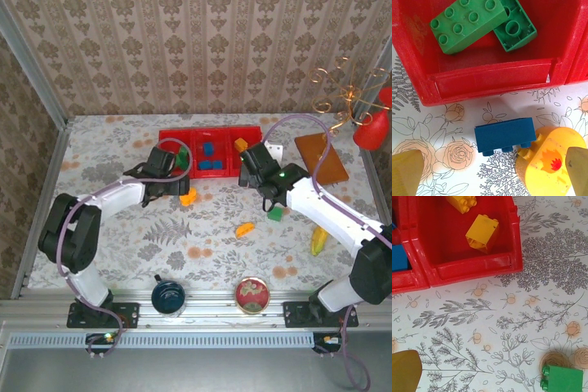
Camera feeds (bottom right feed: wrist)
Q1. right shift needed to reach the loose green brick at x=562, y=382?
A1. yep

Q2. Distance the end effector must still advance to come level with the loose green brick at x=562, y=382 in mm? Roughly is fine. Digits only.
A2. 82

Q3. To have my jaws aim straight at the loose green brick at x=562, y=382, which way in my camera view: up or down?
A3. down

